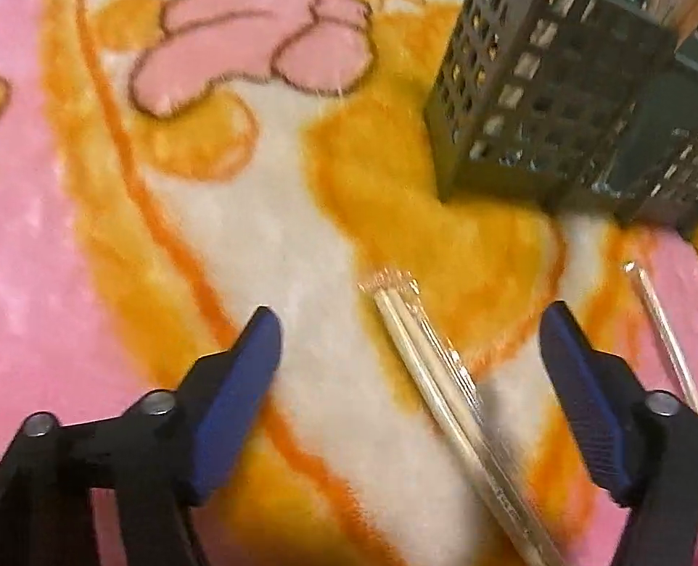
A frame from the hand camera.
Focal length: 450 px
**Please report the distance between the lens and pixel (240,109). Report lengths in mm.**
Estimated at 191 mm.

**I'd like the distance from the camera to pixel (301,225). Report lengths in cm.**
16.5 cm or so.

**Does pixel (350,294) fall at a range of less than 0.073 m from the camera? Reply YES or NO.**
NO

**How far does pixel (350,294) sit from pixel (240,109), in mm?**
I get 103 mm.

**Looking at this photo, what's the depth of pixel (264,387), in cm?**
It's 11.2 cm away.

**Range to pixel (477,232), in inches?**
7.1 in or so.

